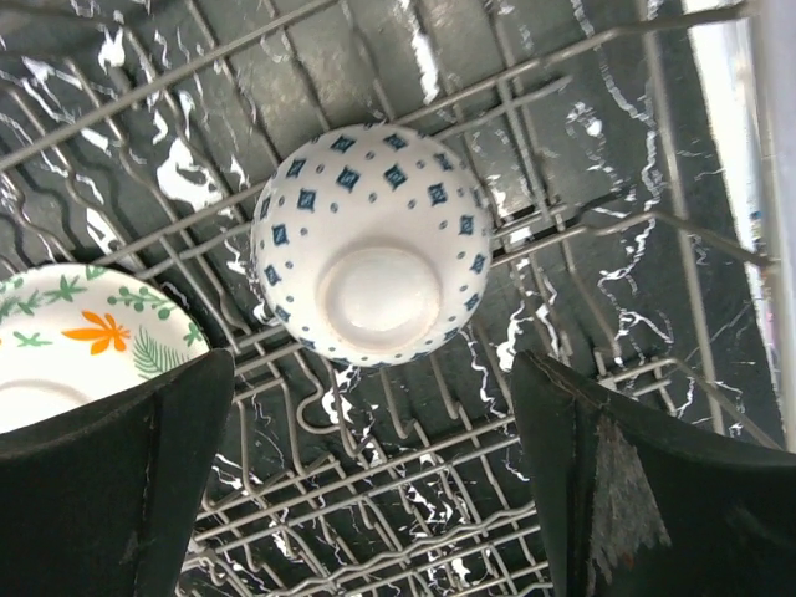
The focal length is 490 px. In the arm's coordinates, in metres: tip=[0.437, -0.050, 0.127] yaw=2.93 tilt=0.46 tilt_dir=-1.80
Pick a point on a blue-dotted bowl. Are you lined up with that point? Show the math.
Blue-dotted bowl: at (370, 261)
Spot straight below the gripper: (374, 296)
Offset right in the picture: about -0.001 m
Offset up in the picture: about 0.015 m
Picture right, in the arm's axes = (cos(yaw), sin(yaw)) = (cos(2.93), sin(2.93)) = (-0.978, 0.210)
Picture up, in the arm's axes = (-sin(yaw), cos(yaw)) = (-0.210, -0.978)
Move = offset right * picture right + offset up * picture up = -0.001 * (-0.978, 0.210) + 0.015 * (-0.210, -0.978) = (-0.002, -0.015) m
Target = tip + move = (0.437, -0.050) + (-0.002, -0.015) = (0.435, -0.065) m
Length of the move = sqrt((-0.002)^2 + (-0.015)^2) = 0.015 m
Lined up (within 0.02 m)? 0.015 < 0.02, so yes
